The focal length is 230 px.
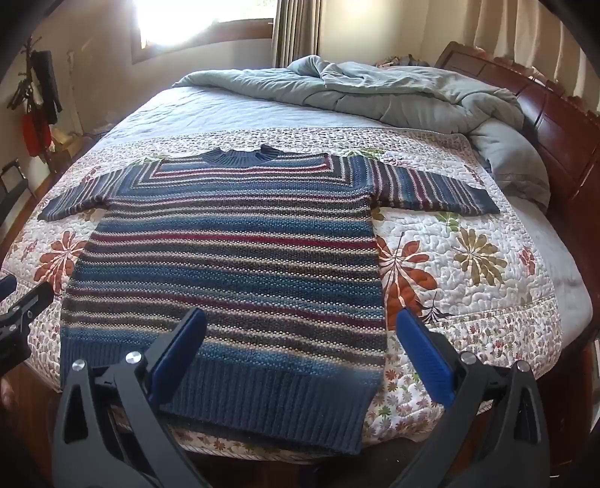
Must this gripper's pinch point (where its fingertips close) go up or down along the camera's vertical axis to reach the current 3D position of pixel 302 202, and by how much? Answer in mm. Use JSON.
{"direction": "up", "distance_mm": 113}

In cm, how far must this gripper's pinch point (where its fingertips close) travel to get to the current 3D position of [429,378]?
7.8

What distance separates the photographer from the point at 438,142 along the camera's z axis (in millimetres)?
648

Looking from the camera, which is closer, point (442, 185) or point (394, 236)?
point (394, 236)

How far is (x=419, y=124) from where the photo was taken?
2.160 feet

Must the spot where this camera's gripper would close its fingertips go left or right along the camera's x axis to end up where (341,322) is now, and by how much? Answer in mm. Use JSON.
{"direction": "right", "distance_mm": 46}

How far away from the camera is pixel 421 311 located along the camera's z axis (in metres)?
0.29

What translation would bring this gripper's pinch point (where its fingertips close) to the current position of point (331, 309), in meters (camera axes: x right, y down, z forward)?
(0.035, 0.039, 0.148)

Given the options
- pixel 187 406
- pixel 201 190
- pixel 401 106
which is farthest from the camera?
pixel 401 106

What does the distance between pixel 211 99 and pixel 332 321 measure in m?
1.22

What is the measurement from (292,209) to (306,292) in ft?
0.49

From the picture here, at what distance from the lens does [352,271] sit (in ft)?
1.01

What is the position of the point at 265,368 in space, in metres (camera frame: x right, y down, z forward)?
(-0.040, 0.132, 0.226)

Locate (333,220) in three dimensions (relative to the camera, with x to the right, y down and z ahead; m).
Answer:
(0.050, -0.044, 0.367)

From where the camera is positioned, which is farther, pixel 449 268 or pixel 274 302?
pixel 449 268

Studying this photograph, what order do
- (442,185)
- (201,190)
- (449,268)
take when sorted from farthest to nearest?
(442,185) > (201,190) > (449,268)

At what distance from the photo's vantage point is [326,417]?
19.3 cm

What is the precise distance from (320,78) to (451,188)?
0.83 metres

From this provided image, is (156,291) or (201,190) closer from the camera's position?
(156,291)

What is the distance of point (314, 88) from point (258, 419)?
1.07 meters

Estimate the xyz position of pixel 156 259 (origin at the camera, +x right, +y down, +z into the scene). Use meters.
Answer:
(-0.221, 0.018, 0.299)

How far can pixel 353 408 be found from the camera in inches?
7.81

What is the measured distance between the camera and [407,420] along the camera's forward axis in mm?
192

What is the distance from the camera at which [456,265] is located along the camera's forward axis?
1.083 ft

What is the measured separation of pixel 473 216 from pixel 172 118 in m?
1.17

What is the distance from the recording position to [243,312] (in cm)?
27.0

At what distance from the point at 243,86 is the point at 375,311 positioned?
120.4cm
